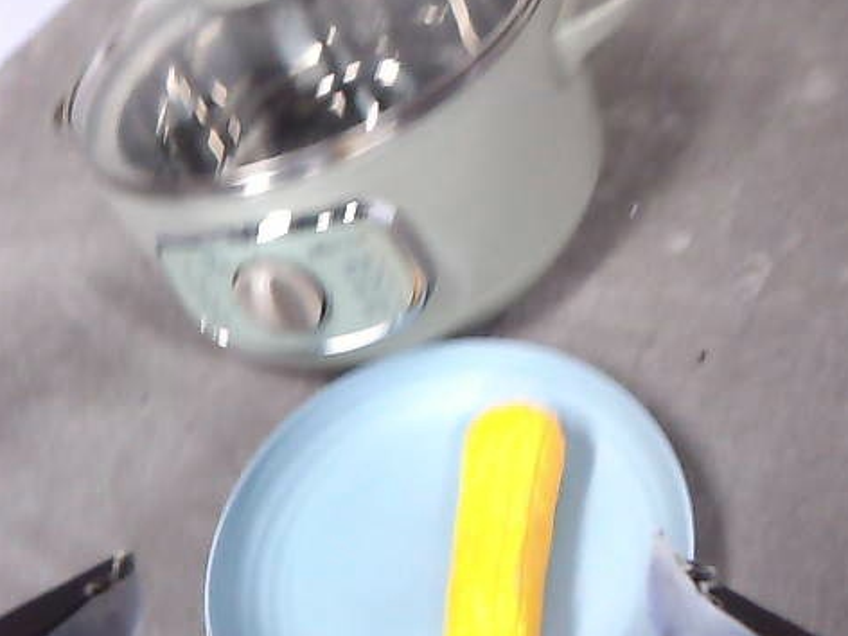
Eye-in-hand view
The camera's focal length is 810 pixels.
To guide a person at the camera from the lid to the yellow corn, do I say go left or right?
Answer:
right
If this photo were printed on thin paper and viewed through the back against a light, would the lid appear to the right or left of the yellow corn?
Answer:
right
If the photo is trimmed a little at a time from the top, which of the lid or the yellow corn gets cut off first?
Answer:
the lid
